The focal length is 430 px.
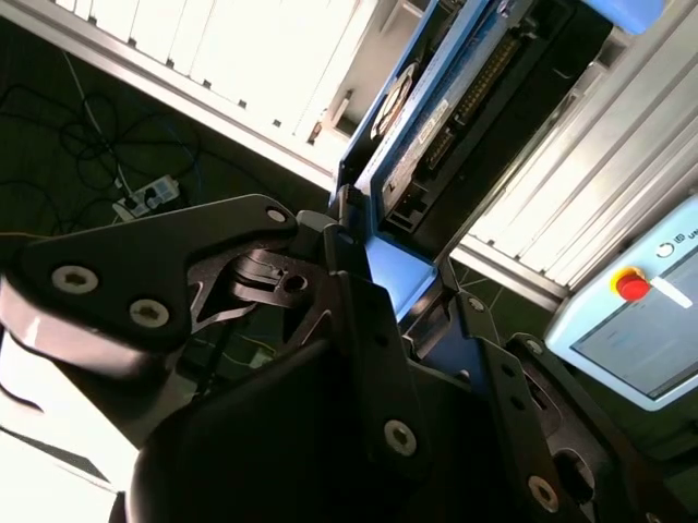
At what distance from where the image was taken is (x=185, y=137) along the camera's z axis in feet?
4.33

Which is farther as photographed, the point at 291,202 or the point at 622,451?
the point at 291,202

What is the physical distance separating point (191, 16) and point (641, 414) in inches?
85.66

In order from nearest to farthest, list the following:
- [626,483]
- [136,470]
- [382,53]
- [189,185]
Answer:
[136,470] < [626,483] < [382,53] < [189,185]

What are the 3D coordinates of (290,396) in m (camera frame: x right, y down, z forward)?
(-0.009, 0.023, 0.072)

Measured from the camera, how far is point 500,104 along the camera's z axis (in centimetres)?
11.5

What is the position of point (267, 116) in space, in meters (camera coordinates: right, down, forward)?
(-0.084, -0.151, 0.452)

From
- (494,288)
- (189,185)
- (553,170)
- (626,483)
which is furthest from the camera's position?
(494,288)

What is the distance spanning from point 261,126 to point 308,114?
0.05 metres

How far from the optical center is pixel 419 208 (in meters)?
0.13

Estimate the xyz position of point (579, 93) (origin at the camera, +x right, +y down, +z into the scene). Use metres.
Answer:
(0.217, -0.155, 0.399)

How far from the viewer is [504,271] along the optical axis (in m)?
0.53

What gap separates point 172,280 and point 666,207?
1.825 feet

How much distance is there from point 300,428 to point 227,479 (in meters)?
0.01

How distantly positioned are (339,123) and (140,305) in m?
0.38

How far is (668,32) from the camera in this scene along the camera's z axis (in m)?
0.39

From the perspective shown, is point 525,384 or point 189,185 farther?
point 189,185

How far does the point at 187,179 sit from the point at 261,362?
790mm

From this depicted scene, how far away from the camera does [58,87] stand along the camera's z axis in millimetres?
1263

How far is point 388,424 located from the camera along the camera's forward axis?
68mm

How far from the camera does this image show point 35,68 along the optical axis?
1.24 metres

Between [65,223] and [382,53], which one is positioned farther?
[65,223]

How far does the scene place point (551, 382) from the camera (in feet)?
0.36
